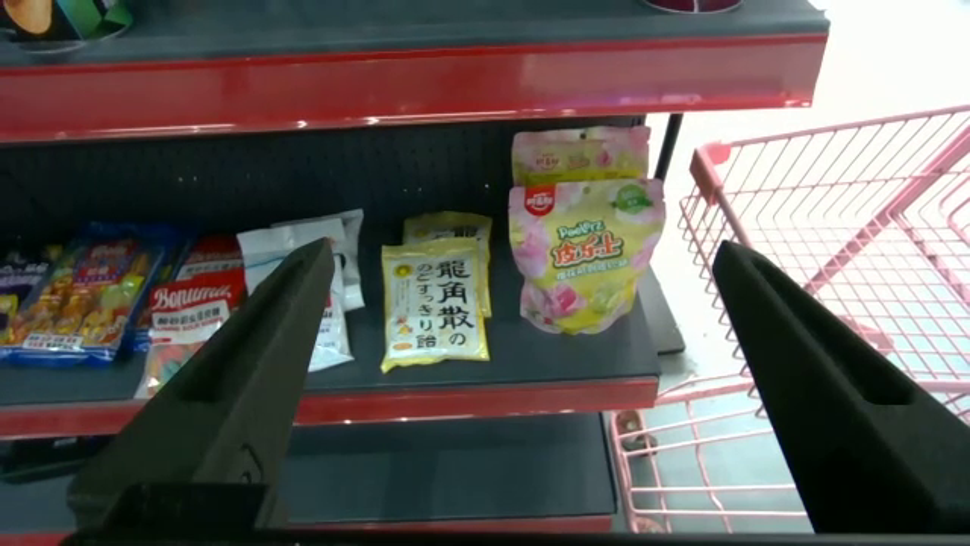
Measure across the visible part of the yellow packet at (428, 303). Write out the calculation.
Real size ≈ 12.0 cm
Endpoints: (385, 308), (476, 299)
Size in pixels = sqrt((476 - 385)^2 + (308 - 299)^2) = 91 px
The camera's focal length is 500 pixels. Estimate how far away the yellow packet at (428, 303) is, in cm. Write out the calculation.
Distance = focal length * real size / size in pixels = 500 * 12.0 / 91 = 65.9 cm
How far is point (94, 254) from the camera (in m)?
0.713
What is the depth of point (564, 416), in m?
1.015
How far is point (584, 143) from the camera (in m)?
0.596
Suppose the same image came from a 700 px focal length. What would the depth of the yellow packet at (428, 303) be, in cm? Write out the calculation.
Distance = focal length * real size / size in pixels = 700 * 12.0 / 91 = 92.3 cm
